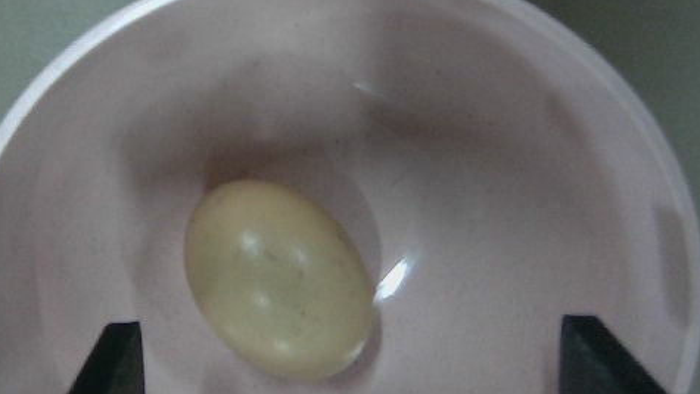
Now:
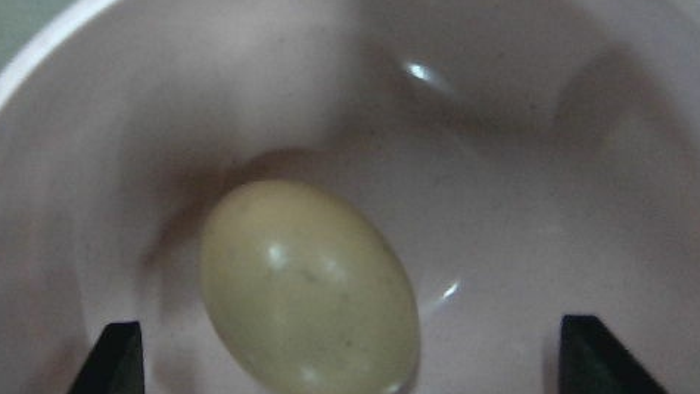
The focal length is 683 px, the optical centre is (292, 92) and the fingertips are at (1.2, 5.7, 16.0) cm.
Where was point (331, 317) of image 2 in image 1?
[299, 297]
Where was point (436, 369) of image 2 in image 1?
[394, 342]
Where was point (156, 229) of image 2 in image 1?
[151, 224]
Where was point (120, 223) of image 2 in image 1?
[120, 219]
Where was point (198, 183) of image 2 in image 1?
[185, 185]
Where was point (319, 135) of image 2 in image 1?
[289, 142]
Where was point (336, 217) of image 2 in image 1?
[300, 211]
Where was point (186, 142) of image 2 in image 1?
[175, 150]
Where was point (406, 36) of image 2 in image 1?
[360, 59]
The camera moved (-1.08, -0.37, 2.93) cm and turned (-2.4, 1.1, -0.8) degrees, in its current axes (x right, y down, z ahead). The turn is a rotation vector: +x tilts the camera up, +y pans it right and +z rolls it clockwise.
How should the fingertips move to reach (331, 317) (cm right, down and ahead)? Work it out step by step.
Same point in image 1: (299, 297)
Lens distortion: small
Without the rotation = (299, 297) rotated by (2.4, -1.1, 0.8) degrees = (283, 266)
Parallax in y = 266 - 317 = -51 px
Pixels from centre = 266 - 92 = 174 px
Depth = (focal length * move down - pixels from centre * move ahead) / parallax = (683 * (-0.37) - 174 * 2.93) / (-51) = (-252.71 - 509.82) / (-51) = -762.53 / (-51) = 15.0 cm
Right of the camera = (x - centre x) * depth / focal length = (331 - 292) * 15.0 / 683 = 0.9 cm
Down from the camera = (y - centre y) * depth / focal length = (317 - 92) * 15.0 / 683 = 4.9 cm
From the fingertips = (right, down, depth) - fingertips = (0.9, 4.9, 15.0) - (1.2, 5.7, 16.0) = (-0.3, -0.8, -1.0) cm
Between the fingers? yes
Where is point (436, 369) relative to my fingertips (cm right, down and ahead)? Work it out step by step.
Same point in image 1: (394, 342)
Lens distortion: small
Without the rotation = (394, 342) rotated by (2.4, -1.1, 0.8) degrees = (376, 311)
Parallax in x = 376 - 436 = -60 px
Pixels from centre = 376 - 292 = 84 px
Depth = (focal length * move right - pixels from centre * move ahead) / parallax = (683 * (-1.08) - 84 * 2.93) / (-60) = (-737.64 - 246.12) / (-60) = -983.76 / (-60) = 16.4 cm
Right of the camera = (x - centre x) * depth / focal length = (436 - 292) * 16.4 / 683 = 3.5 cm
Down from the camera = (y - centre y) * depth / focal length = (369 - 92) * 16.4 / 683 = 6.7 cm
From the fingertips = (right, down, depth) - fingertips = (3.5, 6.7, 16.4) - (1.2, 5.7, 16.0) = (2.3, 1.0, 0.4) cm
Between the fingers? maybe
